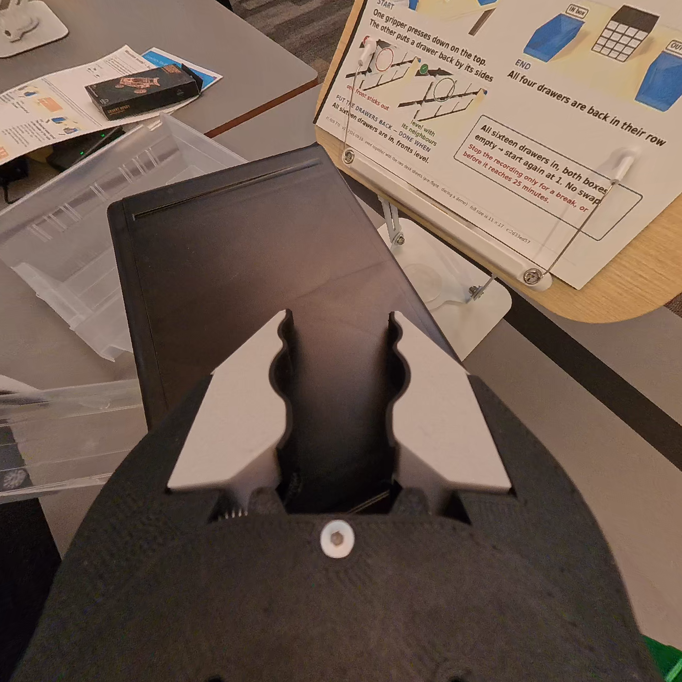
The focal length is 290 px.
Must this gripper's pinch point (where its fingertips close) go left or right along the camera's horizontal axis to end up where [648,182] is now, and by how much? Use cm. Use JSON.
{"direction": "right", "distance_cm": 20.0}

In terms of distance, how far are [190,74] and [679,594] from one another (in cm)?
105.3

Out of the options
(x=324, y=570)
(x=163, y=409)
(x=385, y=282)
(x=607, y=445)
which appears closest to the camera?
(x=324, y=570)

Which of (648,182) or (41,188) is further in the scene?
(41,188)

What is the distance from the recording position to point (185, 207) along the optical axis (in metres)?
0.194

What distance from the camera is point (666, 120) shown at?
0.582 ft

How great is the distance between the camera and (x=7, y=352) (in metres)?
0.386

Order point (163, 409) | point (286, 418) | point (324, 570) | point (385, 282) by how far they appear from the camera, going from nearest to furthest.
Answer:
point (324, 570) → point (286, 418) → point (163, 409) → point (385, 282)

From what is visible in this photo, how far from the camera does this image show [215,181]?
0.670ft

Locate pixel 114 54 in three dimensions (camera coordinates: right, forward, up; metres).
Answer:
(-0.513, 0.648, 0.649)

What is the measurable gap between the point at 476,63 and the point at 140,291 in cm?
29.2

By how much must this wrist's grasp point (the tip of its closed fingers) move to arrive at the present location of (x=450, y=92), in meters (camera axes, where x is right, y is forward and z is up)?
(0.088, 0.078, 0.185)

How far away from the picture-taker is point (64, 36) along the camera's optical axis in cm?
67.8

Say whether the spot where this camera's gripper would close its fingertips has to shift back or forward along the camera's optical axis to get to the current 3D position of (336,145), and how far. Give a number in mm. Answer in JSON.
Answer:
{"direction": "forward", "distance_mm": 134}

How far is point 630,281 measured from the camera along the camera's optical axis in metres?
0.202

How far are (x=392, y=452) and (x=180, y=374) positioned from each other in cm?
12.4

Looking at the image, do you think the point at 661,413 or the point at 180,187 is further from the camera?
the point at 661,413

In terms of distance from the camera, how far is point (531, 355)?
0.376 meters

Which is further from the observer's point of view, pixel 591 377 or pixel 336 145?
pixel 591 377

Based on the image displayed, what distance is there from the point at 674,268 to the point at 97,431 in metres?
0.377

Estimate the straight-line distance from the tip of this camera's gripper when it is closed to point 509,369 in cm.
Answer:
31.1

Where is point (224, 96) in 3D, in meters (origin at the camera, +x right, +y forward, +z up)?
(-0.240, 0.590, 0.503)

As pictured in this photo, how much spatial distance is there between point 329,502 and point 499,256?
20.9 cm

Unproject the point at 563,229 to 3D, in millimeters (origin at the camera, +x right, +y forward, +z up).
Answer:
(165, 212, 82)

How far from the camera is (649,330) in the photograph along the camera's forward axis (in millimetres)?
385

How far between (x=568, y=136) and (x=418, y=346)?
0.218 metres

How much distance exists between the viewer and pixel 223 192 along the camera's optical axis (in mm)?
199
